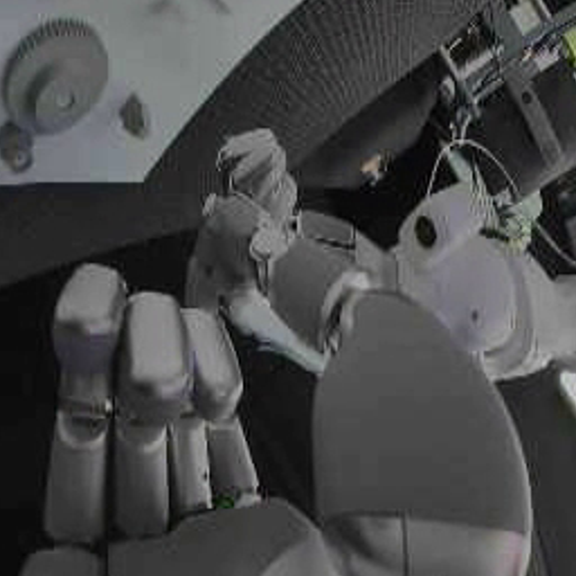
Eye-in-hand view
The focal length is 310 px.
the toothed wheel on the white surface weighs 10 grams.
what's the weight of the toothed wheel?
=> it weighs 10 grams.
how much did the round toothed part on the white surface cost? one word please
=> unknown
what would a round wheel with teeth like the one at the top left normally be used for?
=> passing on turning motion in a machine
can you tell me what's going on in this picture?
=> a grey robot hand with jointed fingers is in the foreground, with a white surface holding a few grey parts at the top left and machinery and wires off to the right.
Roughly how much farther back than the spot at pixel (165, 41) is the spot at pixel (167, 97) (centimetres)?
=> 4.9 cm.
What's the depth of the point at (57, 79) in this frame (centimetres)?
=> 11.3 cm.
